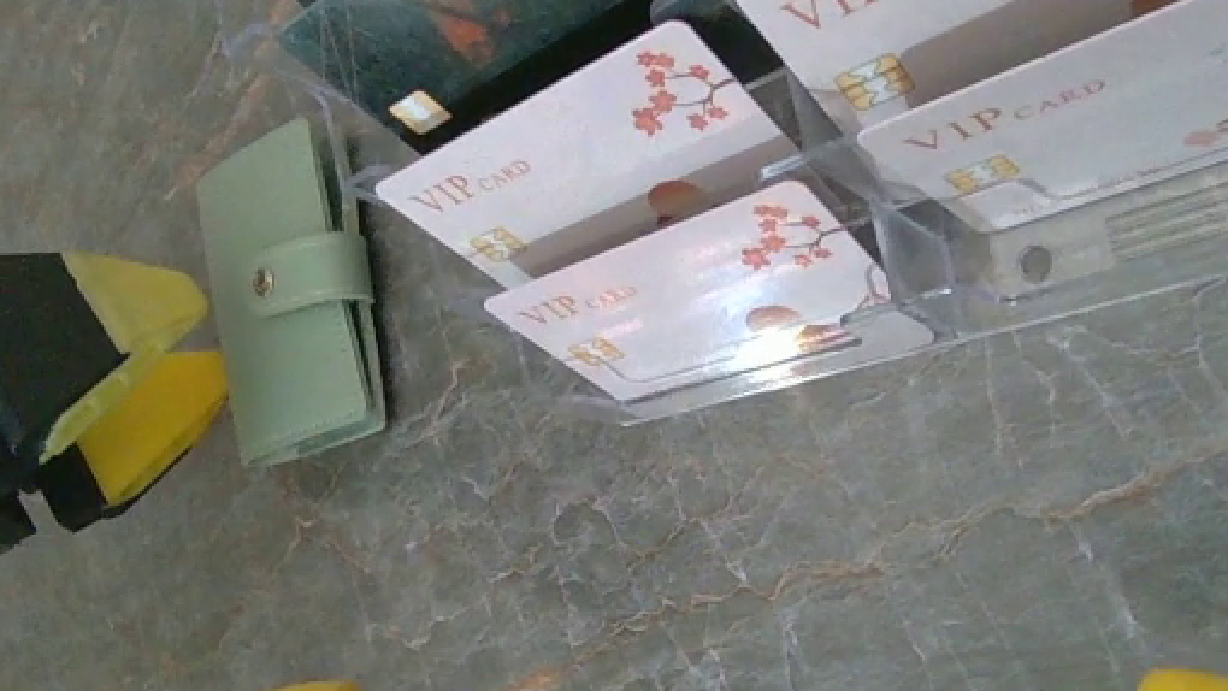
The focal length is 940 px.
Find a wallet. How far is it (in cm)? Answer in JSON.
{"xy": [290, 280], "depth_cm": 30.2}
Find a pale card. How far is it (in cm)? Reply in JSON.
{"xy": [648, 136], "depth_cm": 17.3}
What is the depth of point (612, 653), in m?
0.254
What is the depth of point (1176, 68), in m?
0.137
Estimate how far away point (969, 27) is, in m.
0.144
